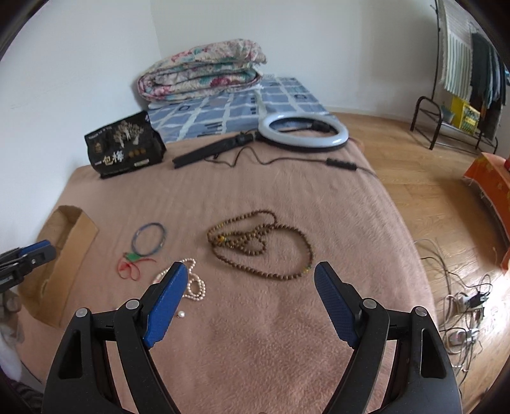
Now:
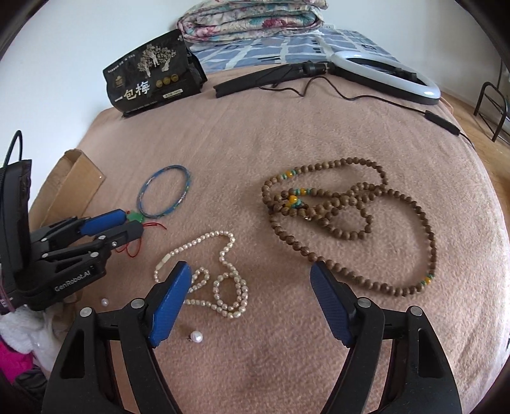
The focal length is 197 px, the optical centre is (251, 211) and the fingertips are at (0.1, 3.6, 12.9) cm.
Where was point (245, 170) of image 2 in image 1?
[198, 224]
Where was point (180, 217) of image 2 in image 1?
[163, 254]
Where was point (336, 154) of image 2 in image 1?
[250, 208]
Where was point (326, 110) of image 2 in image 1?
[248, 176]
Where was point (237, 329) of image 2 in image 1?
[202, 306]
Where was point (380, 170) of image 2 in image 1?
[273, 215]
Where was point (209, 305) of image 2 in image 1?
[186, 296]
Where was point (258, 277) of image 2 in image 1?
[209, 278]
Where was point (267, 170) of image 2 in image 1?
[210, 223]
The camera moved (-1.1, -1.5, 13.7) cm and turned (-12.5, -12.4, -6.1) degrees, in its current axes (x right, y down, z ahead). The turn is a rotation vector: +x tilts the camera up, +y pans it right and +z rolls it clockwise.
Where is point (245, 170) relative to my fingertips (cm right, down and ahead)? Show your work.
Same point in image 1: (198, 224)
Lens distortion: small
Corrected for the turn = (198, 224) rotated by (12.5, 12.4, 6.1) degrees = (243, 178)
Disparity in y = 178 − 170 = 8 px, too small to triangulate
Estimated depth ≈ 18.3 cm
Right of the camera = (x − centre x) × depth ÷ focal length = (245 − 251) × 18.3 ÷ 197 = -0.6 cm
Down from the camera = (y − centre y) × depth ÷ focal length = (170 − 211) × 18.3 ÷ 197 = -3.8 cm
Offset = (right, down, depth) − fingertips = (-0.6, -3.8, 18.3) − (0.1, 3.6, 12.9) = (-0.7, -7.4, 5.4) cm
Between the fingers? no
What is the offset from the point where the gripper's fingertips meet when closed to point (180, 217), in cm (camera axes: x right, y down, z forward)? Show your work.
Same point in image 1: (163, 254)
Lens distortion: too large to triangulate
Estimated depth ≈ 17.2 cm
Right of the camera ≈ -6.5 cm
Down from the camera ≈ 0.5 cm
Offset = (right, down, depth) − fingertips = (-6.5, 0.5, 17.2) − (0.1, 3.6, 12.9) = (-6.6, -3.1, 4.3) cm
Between the fingers? no
